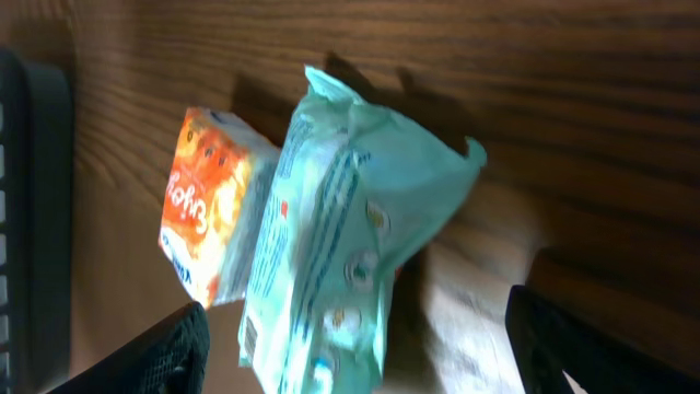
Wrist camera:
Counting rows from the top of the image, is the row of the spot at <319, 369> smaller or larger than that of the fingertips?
larger
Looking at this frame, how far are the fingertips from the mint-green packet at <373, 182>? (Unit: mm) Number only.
39
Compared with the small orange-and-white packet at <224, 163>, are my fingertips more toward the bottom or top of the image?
bottom
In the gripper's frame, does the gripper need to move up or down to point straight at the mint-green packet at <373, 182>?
up
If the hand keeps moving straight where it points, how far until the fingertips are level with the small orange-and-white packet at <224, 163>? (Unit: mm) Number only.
55
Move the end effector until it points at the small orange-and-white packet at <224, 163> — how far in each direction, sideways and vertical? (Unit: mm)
left: 46, up: 27
